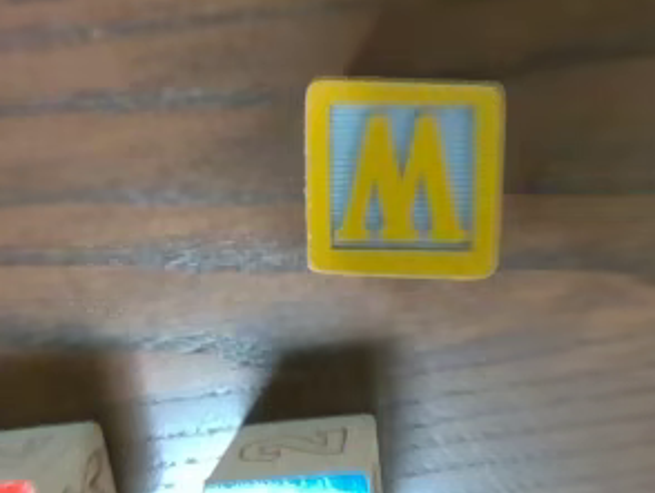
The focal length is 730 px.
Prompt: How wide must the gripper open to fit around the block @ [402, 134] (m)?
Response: 0.03 m or so.

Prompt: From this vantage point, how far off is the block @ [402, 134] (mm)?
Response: I'd say 112 mm.

